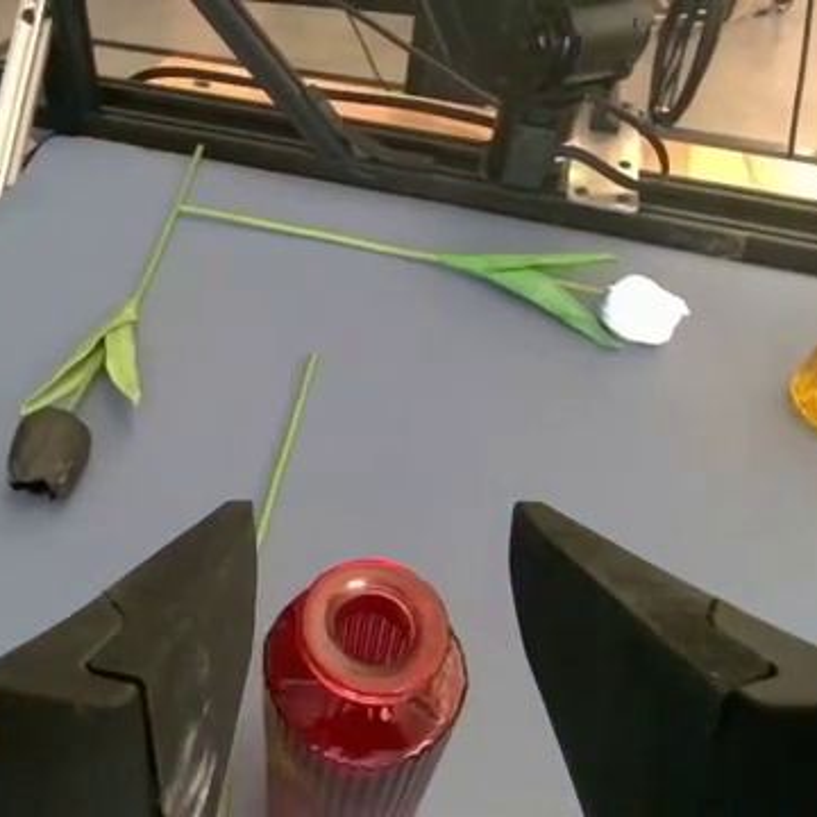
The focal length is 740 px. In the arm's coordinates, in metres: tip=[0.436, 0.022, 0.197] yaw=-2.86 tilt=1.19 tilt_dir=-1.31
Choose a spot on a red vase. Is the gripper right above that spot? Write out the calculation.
Red vase: at (364, 695)
Going straight down, the gripper lands at: (344, 755)
Error right in the image ≈ 0.003 m
Error up in the image ≈ 0.007 m
Image right, in the arm's axes = (cos(yaw), sin(yaw)) = (cos(-2.86), sin(-2.86)) = (-0.961, -0.278)
Image up, in the arm's axes = (-sin(yaw), cos(yaw)) = (0.278, -0.961)
Move = error right × image right + error up × image up = 0.003 × (-0.961, -0.278) + 0.007 × (0.278, -0.961) = (-0.001, -0.008) m
Goal = tip + move = (0.436, 0.022) + (-0.001, -0.008) = (0.435, 0.014) m
Length of the move = √((-0.001)² + (-0.008)²) = 0.008 m
Lined up (within 0.02 m)? 0.008 < 0.02, so yes
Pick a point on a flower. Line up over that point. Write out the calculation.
Flower: at (641, 309)
Going straight down, the gripper lands at: (344, 755)
Error right in the image ≈ 0.188 m
Error up in the image ≈ 0.293 m
Image right, in the arm's axes = (cos(yaw), sin(yaw)) = (cos(-2.86), sin(-2.86)) = (-0.961, -0.278)
Image up, in the arm's axes = (-sin(yaw), cos(yaw)) = (0.278, -0.961)
Move = error right × image right + error up × image up = 0.188 × (-0.961, -0.278) + 0.293 × (0.278, -0.961) = (-0.099, -0.334) m
Goal = tip + move = (0.436, 0.022) + (-0.099, -0.334) = (0.337, -0.312) m
Length of the move = √((-0.099)² + (-0.334)²) = 0.348 m
Lined up before the move (within 0.02 m)? 0.348 ≥ 0.02, so no
